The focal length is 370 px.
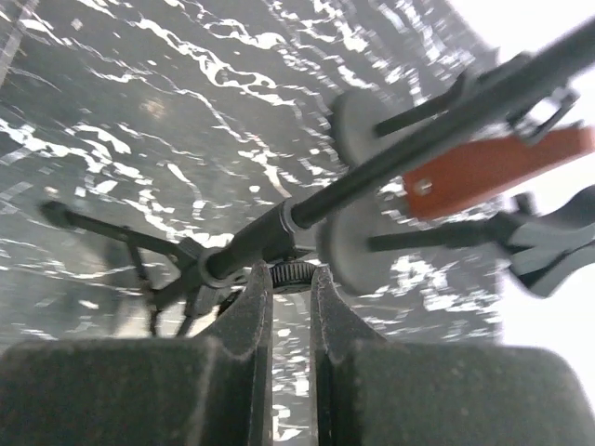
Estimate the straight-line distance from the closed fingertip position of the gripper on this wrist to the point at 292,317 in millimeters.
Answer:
209

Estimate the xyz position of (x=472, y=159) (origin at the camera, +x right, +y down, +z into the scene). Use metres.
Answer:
(0.201, -0.078, 0.417)

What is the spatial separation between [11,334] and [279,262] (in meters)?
0.189

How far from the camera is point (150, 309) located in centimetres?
24.3

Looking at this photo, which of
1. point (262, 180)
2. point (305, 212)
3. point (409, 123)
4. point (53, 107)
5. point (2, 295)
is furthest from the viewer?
point (409, 123)

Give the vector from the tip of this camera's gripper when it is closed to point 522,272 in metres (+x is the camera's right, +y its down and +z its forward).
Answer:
(0.148, 0.010, 0.086)

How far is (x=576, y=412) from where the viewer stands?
0.030 meters

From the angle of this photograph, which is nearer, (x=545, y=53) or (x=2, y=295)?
(x=545, y=53)

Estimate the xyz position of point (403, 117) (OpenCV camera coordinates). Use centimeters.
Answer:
(11.5, -11.9, 39.5)

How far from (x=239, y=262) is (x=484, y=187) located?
0.347m

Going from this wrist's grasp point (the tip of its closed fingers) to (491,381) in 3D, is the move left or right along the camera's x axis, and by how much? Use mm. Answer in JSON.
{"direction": "right", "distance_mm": 18}

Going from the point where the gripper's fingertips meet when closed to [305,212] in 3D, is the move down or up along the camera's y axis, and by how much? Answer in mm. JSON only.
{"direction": "up", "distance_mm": 25}

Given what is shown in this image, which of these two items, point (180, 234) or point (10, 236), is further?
point (180, 234)

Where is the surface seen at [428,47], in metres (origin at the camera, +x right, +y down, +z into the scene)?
(0.206, -0.284, 0.573)

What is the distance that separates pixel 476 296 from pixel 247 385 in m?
0.597

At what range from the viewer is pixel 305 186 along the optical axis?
0.378 metres

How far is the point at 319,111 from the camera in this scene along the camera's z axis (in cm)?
40.5

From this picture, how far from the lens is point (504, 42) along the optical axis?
769mm

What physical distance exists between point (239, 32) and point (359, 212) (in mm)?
218

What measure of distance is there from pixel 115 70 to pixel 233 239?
198 millimetres

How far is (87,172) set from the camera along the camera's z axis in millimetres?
255

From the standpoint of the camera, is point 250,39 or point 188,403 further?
point 250,39

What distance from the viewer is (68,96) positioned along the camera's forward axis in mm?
254

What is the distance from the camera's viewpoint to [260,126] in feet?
1.157

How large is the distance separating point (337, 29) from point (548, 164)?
11.14 inches

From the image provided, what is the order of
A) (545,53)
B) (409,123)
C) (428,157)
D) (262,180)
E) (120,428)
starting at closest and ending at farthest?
(120,428)
(545,53)
(428,157)
(262,180)
(409,123)

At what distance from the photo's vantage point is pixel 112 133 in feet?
0.880
